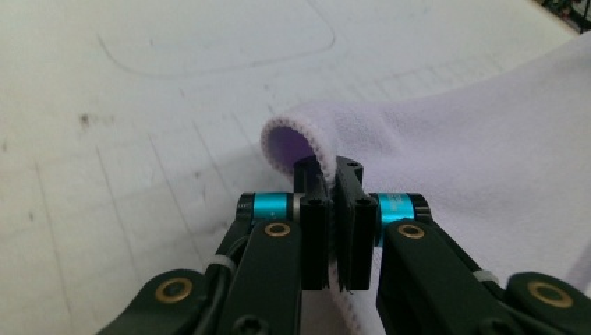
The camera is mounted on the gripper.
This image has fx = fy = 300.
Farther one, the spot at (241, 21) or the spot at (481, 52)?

spot at (481, 52)

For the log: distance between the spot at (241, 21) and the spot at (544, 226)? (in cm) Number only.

21.3

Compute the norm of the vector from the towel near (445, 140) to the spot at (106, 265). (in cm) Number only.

17.6

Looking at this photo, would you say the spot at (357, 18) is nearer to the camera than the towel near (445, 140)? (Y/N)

N

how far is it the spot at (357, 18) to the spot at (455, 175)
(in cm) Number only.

14.4

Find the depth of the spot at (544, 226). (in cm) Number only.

16.4

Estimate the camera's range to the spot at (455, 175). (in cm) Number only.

16.5

